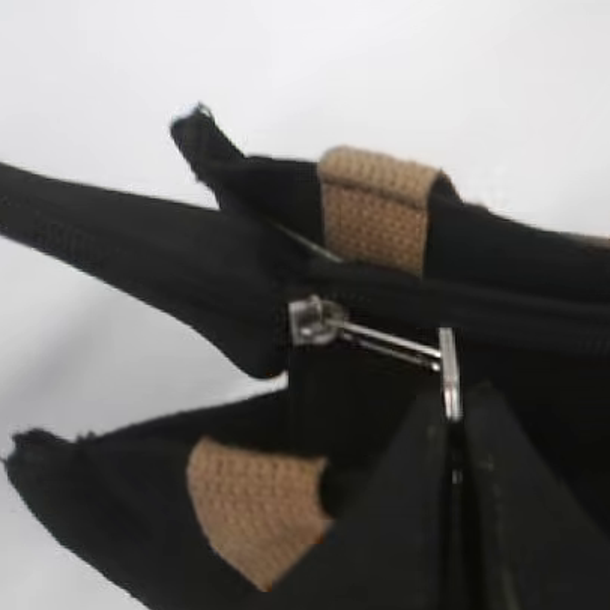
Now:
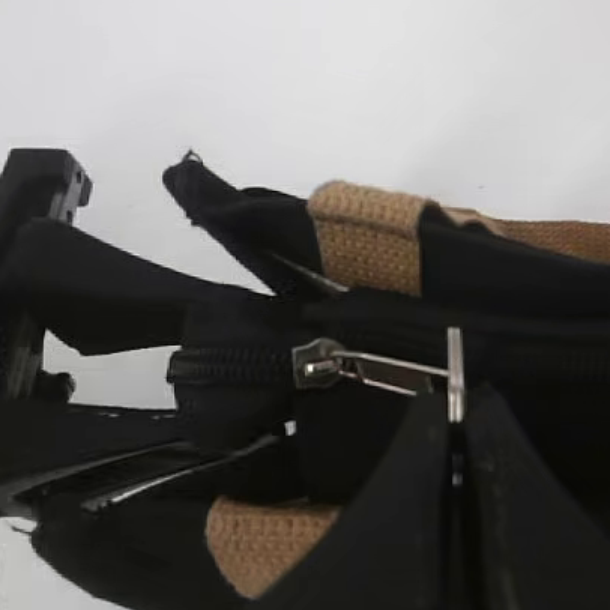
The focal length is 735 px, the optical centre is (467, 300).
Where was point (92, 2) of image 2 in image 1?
[84, 5]
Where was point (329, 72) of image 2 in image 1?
[324, 83]
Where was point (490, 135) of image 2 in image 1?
[484, 150]
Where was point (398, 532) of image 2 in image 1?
on the gripper
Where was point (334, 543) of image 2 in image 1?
on the gripper
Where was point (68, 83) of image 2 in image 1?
[53, 81]
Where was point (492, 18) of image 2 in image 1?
[489, 39]
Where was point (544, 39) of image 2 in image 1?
[540, 61]
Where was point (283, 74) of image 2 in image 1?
[276, 82]
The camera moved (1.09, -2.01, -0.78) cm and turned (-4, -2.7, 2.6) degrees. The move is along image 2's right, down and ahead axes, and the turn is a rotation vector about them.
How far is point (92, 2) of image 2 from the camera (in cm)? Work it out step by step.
In image 1: (84, 5)
Lens distortion: small
With the camera's turn undone = (84, 5) rotated by (4, 2.7, -2.6) degrees = (102, -31)
Shift in y = -31 − 2 = -33 px
Pixels from centre = -31 − 300 = -331 px
Depth = (focal length × move down − pixels from centre × move ahead) ÷ shift = (735 × (-2.01) − (-331) × (-0.78)) ÷ (-33) = (-1477.35 − 258.18) ÷ (-33) = -1735.53 ÷ (-33) = 52.6 cm
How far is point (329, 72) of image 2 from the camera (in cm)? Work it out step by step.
In image 1: (324, 83)
Lens distortion: small
With the camera's turn undone = (324, 83) rotated by (4, 2.7, -2.6) degrees = (346, 34)
Shift in y = 34 − 72 = -38 px
Pixels from centre = 34 − 300 = -266 px
Depth = (focal length × move down − pixels from centre × move ahead) ÷ shift = (735 × (-2.01) − (-266) × (-0.78)) ÷ (-38) = (-1477.35 − 207.48) ÷ (-38) = -1684.83 ÷ (-38) = 44.3 cm
